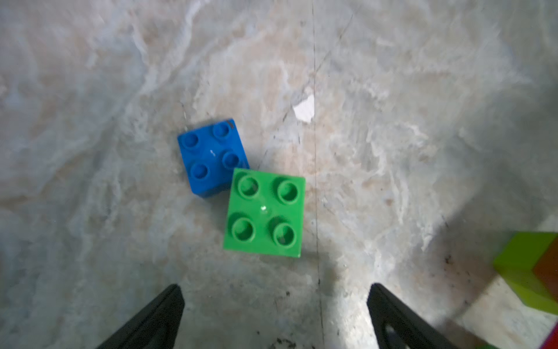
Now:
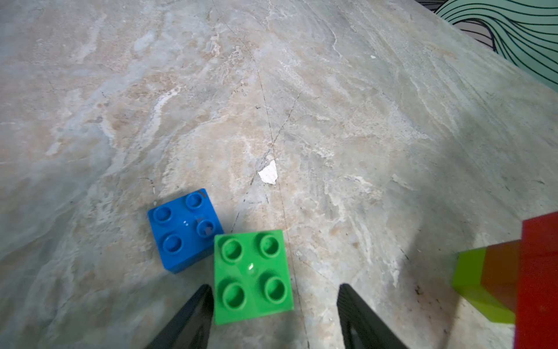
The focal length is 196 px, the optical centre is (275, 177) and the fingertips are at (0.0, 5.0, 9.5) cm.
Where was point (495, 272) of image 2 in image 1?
[556, 263]
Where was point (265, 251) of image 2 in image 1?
[282, 196]
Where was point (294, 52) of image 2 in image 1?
out of view
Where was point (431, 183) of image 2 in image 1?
[510, 145]
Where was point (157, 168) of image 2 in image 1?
[187, 91]
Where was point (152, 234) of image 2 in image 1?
[181, 159]
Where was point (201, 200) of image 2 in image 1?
[228, 131]
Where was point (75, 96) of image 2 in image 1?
[105, 0]
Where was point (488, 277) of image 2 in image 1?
[545, 266]
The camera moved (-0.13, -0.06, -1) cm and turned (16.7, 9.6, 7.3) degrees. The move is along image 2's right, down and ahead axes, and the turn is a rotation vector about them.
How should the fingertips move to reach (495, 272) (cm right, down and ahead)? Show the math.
Match in image 1: (556, 263)
Lens distortion: small, but non-square pixels can throw off triangulation
Depth: about 12.6 cm
Right of the camera: about 14.2 cm
Down from the camera: about 5.7 cm
Offset = (right, down, depth) - fingertips = (14.2, 5.7, 12.6) - (0.0, 5.0, 9.5) = (14.2, 0.7, 3.1) cm
Is that point where the fingertips would close? no
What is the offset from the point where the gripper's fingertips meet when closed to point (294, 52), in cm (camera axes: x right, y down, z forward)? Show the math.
Match in image 1: out of view, so can't triangulate
Depth: about 24.2 cm
Right of the camera: about 2.3 cm
Down from the camera: about -14.5 cm
Offset = (right, down, depth) - fingertips = (2.3, -14.5, 24.2) - (0.0, 5.0, 9.5) = (2.3, -19.5, 14.7) cm
Is that point where the fingertips would close? no
